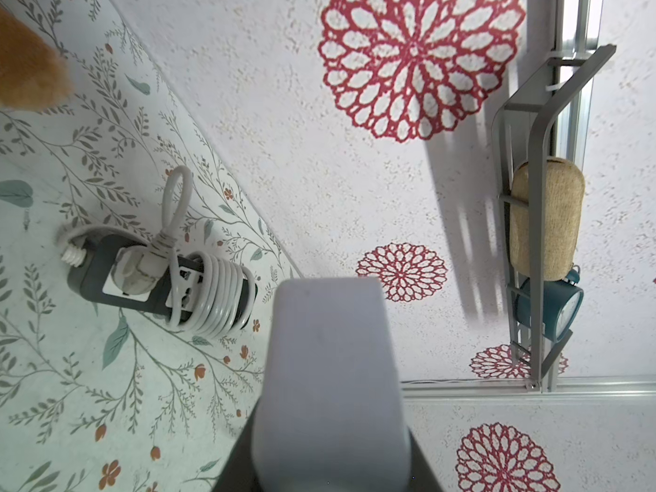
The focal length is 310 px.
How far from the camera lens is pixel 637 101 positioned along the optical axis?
1.059 ft

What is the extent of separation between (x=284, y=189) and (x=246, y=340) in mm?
208

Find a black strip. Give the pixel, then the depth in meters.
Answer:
(99,272), 0.226 meters

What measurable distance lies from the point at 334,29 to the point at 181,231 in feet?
0.838

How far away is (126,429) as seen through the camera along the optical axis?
25.9cm

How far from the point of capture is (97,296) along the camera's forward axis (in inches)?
8.95

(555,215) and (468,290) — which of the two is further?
(468,290)

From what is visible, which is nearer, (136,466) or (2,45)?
(2,45)

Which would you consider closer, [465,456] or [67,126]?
[67,126]

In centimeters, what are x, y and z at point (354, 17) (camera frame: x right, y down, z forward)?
(2.6, -21.8, 30.9)

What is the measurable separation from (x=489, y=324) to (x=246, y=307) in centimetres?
55.4

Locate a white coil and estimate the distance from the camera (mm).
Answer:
(215, 304), 282 mm

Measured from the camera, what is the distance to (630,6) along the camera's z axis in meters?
0.271

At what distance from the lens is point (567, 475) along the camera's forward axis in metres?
0.693

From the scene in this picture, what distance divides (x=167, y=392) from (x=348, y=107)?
341mm

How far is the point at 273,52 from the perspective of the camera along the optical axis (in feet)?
1.121

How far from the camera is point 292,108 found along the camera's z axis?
386 millimetres

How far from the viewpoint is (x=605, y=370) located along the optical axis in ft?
2.340

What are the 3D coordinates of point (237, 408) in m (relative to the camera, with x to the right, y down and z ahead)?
(-0.104, 0.172, 0.367)
